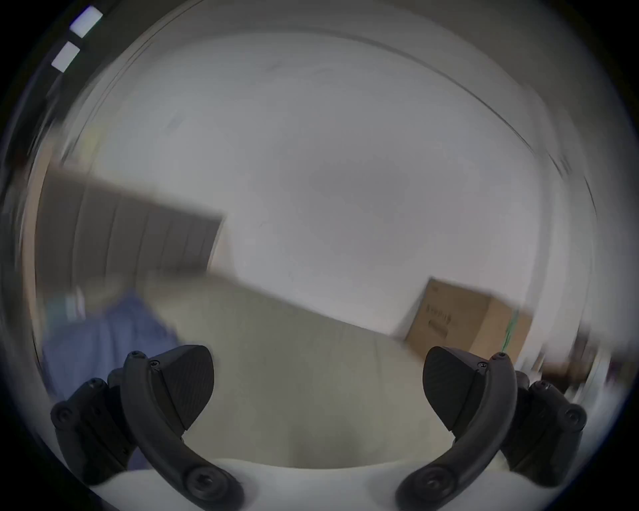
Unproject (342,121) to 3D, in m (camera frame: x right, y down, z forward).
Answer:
(0.171, -0.998, 1.170)

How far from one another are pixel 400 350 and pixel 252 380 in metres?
0.854

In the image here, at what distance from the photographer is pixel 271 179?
1204 mm

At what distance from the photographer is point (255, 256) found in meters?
1.221

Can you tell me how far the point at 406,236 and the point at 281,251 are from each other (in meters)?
0.835

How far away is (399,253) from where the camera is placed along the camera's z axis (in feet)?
3.909

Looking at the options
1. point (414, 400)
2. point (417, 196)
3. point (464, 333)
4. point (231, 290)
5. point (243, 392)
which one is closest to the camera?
point (243, 392)

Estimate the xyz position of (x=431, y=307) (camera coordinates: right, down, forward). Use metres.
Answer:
(0.736, 0.342, 1.085)

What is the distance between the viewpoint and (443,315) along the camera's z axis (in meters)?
0.926

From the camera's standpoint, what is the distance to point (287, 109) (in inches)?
46.46

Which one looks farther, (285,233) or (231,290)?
(285,233)

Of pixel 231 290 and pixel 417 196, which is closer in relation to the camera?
pixel 231 290

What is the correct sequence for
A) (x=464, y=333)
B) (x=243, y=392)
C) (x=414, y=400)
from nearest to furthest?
(x=243, y=392) → (x=414, y=400) → (x=464, y=333)

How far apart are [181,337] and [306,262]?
86.4cm

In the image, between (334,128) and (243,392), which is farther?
(334,128)

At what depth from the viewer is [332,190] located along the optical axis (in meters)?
1.193

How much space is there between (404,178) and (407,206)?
0.668 ft

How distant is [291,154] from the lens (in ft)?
3.915

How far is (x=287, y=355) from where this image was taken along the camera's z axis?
60.7cm

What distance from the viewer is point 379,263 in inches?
47.16

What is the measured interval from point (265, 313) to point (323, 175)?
925 mm

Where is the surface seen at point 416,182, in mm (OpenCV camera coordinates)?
(682, -521, 1166)

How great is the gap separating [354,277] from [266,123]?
132.0cm
